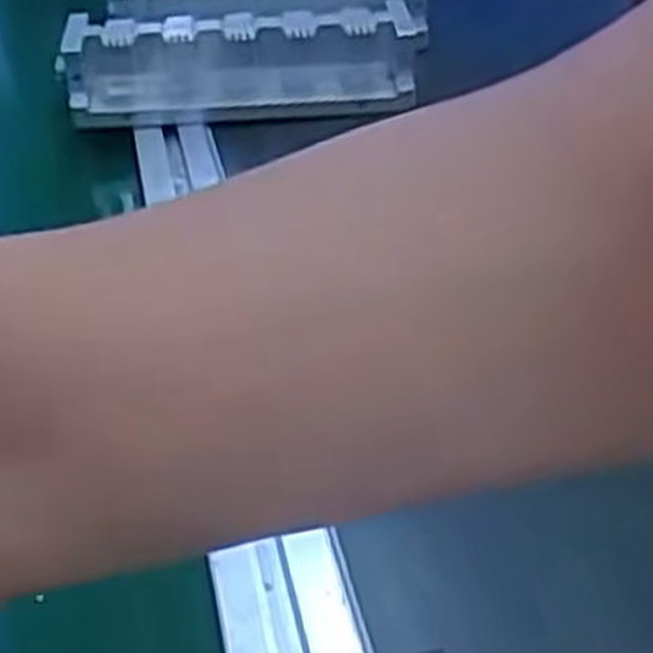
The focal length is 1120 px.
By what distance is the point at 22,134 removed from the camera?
0.610 metres

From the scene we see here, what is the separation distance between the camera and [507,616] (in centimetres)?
33.1

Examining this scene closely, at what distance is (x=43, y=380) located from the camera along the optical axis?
217mm

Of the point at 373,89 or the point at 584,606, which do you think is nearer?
the point at 584,606

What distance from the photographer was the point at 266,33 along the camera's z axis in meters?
0.607

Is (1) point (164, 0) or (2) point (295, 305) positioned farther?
(1) point (164, 0)

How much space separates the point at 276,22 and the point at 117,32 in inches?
3.42

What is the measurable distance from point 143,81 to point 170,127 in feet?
0.101

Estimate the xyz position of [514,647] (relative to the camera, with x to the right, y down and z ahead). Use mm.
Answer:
(55, 93, 326)

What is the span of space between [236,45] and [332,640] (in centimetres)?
37.8

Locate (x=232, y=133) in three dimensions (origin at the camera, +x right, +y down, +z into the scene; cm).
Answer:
(-5.2, -10.7, 61.7)

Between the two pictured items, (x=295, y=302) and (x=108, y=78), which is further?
(x=108, y=78)

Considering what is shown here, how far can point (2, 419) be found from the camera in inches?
8.75

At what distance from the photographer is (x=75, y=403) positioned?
8.50 inches

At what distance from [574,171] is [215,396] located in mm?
75

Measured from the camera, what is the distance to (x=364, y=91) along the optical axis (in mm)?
624

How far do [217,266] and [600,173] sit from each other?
6.8 cm

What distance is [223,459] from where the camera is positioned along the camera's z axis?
0.210 meters

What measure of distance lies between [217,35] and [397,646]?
38.7 cm

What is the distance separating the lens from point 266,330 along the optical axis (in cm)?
19.8

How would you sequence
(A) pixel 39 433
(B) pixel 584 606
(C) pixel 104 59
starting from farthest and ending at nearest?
(C) pixel 104 59
(B) pixel 584 606
(A) pixel 39 433

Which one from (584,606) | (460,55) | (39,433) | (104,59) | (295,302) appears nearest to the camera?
(295,302)

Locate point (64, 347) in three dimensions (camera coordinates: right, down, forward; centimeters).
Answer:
(-5.0, 0.4, 21.4)
